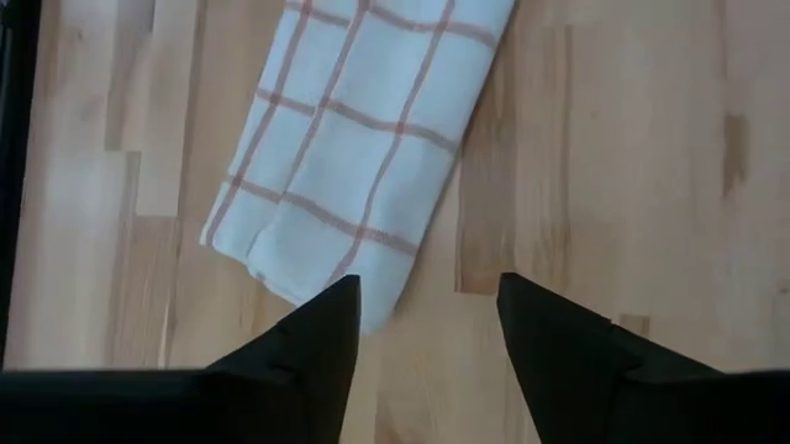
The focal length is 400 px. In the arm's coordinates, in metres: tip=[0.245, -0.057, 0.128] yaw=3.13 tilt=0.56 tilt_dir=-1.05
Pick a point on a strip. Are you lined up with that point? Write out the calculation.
Strip: pixel (347, 260)
Spot straight below the gripper: (488, 285)
Gap right in the picture ≈ -0.093 m
Gap up in the picture ≈ 0.017 m
Picture right, in the arm's axes = (cos(yaw), sin(yaw)) = (cos(3.13), sin(3.13)) = (-1.000, 0.012)
Picture up, in the arm's axes = (-sin(yaw), cos(yaw)) = (-0.012, -1.000)
Move = gap right * picture right + gap up * picture up = -0.093 * (-1.000, 0.012) + 0.017 * (-0.012, -1.000) = (0.093, -0.018) m
Goal = tip + move = (0.245, -0.057) + (0.093, -0.018) = (0.338, -0.075) m
Distance to move = sqrt(0.093^2 + (-0.018)^2) = 0.095 m
Lined up (within 0.02 m)? 0.095 >= 0.02, so no
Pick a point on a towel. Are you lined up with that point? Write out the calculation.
Towel: pixel (379, 62)
Spot straight below the gripper: (488, 285)
Gap right in the picture ≈ -0.068 m
Gap up in the picture ≈ 0.152 m
Picture right, in the arm's axes = (cos(yaw), sin(yaw)) = (cos(3.13), sin(3.13)) = (-1.000, 0.012)
Picture up, in the arm's axes = (-sin(yaw), cos(yaw)) = (-0.012, -1.000)
Move = gap right * picture right + gap up * picture up = -0.068 * (-1.000, 0.012) + 0.152 * (-0.012, -1.000) = (0.066, -0.153) m
Goal = tip + move = (0.245, -0.057) + (0.066, -0.153) = (0.311, -0.210) m
Distance to move = sqrt(0.066^2 + (-0.153)^2) = 0.167 m
Lined up (within 0.02 m)? 0.167 >= 0.02, so no
